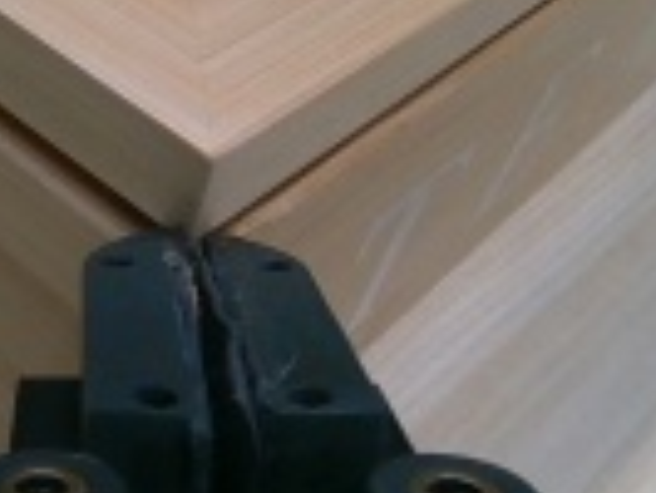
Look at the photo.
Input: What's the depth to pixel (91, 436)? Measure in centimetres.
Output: 7
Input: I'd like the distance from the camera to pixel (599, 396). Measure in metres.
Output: 0.22
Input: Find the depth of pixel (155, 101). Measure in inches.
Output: 4
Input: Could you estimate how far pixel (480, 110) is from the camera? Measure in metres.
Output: 0.17
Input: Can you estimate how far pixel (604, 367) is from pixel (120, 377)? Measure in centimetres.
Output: 17
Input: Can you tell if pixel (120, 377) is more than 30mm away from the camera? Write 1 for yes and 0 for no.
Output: 1
